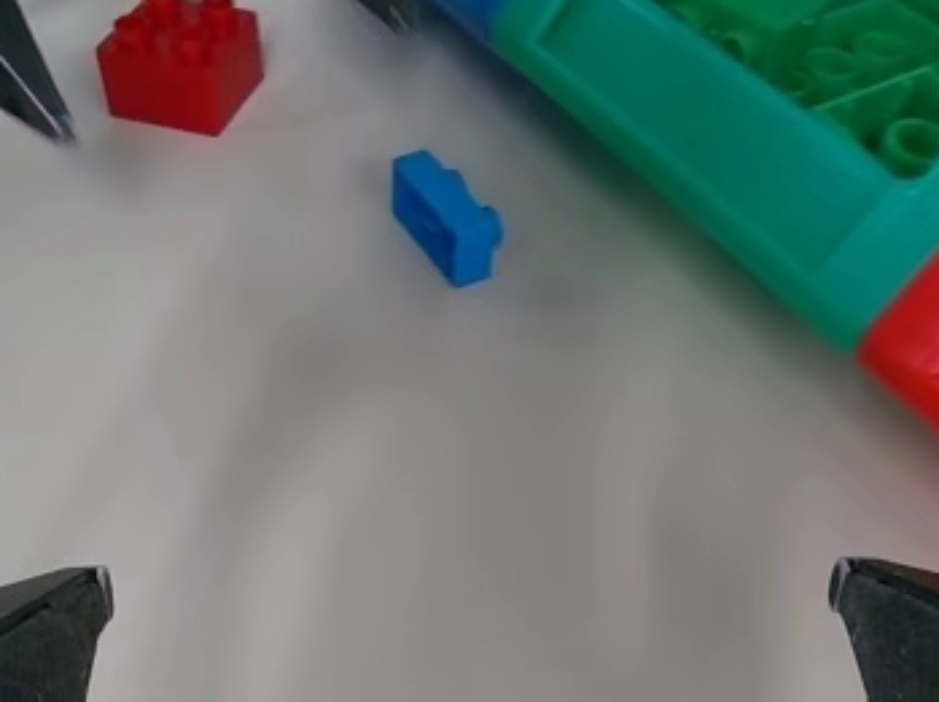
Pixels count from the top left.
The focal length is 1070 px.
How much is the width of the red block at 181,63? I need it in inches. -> Probably around 1.6 inches.
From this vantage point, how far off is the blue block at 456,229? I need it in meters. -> It's about 0.224 meters away.
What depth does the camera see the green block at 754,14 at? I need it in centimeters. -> Roughly 22.8 centimeters.
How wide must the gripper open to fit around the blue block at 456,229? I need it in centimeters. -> Looks like 1.5 centimeters.
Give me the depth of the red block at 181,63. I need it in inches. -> The camera is 10.1 inches from the red block at 181,63.
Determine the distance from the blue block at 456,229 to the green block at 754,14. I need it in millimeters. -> Approximately 81 millimeters.
